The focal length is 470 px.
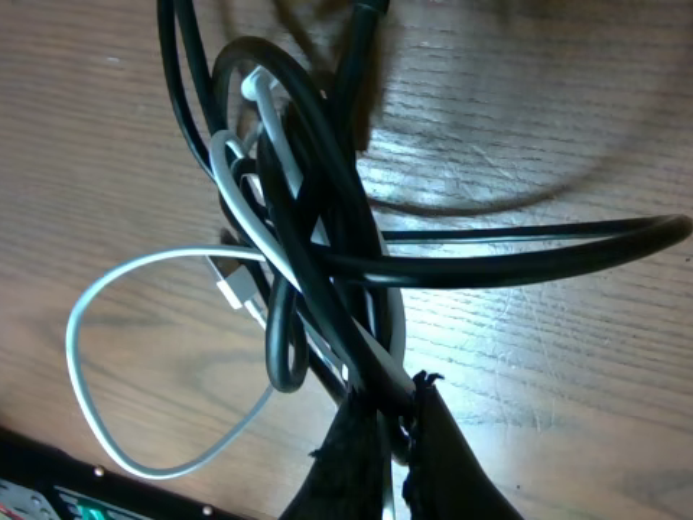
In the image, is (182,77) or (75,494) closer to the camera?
(182,77)

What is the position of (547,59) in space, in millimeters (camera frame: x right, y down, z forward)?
(54, -54, 122)

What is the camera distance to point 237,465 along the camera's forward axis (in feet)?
1.022

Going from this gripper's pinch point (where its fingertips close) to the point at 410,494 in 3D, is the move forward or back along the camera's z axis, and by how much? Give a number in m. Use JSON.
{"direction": "back", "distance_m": 0.035}

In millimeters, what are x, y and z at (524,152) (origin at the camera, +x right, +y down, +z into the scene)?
(54, -32, 138)

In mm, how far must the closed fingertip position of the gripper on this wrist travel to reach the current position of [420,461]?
33

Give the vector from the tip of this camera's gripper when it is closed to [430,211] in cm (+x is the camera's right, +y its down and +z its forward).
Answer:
(2.3, -5.1, 6.5)

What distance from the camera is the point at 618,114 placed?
12.3cm

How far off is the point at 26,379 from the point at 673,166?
1.295 feet

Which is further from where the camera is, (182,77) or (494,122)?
(182,77)

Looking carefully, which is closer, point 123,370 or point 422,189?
point 422,189

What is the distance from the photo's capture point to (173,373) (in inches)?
10.74

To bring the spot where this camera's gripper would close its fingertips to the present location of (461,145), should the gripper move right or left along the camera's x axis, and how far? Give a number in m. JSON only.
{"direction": "right", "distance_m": 0.030}

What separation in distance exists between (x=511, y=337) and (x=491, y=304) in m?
0.018

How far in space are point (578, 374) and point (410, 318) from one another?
0.070 metres

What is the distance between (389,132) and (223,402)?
19.4 centimetres

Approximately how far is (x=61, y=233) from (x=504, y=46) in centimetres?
21.4

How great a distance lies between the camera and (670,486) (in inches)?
7.77

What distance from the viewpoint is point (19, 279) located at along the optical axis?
0.879 feet

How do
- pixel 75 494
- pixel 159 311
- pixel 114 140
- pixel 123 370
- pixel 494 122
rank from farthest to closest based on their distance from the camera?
pixel 75 494 → pixel 123 370 → pixel 159 311 → pixel 114 140 → pixel 494 122

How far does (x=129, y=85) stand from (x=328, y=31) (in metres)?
0.080

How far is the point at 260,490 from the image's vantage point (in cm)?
32.2

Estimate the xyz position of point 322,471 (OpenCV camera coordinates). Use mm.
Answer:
(-3, 30, 66)

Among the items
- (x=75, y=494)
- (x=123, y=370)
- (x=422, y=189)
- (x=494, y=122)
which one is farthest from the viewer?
(x=75, y=494)

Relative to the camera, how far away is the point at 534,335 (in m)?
0.175

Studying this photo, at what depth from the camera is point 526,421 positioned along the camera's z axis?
0.667ft

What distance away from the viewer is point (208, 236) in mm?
201
